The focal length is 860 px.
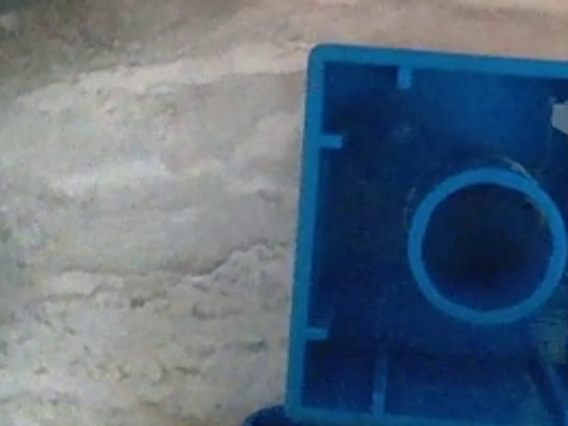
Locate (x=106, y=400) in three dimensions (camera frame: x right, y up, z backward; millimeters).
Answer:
(-20, -21, -102)

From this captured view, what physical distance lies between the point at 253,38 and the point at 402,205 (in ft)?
0.081

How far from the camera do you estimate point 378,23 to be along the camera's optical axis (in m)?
0.091

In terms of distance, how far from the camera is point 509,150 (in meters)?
0.084

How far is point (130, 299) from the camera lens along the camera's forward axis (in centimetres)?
9.9

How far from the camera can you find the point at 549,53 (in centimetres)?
8.9

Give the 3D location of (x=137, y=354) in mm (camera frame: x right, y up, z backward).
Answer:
(-16, -16, -100)

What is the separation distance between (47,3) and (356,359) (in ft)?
0.167

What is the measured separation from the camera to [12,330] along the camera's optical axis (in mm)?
102

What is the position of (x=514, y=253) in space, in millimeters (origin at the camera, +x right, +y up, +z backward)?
(22, -4, -82)

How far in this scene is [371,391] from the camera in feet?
0.252

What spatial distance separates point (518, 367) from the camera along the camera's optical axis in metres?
0.083

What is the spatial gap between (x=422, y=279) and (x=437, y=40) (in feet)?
0.101

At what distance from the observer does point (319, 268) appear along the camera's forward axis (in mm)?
77

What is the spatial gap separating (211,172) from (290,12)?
0.020 m

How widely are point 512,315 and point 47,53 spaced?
0.190ft

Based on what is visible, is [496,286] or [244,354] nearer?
[496,286]

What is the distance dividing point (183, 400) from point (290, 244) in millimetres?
22

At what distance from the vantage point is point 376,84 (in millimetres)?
77

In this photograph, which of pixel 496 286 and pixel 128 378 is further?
pixel 128 378
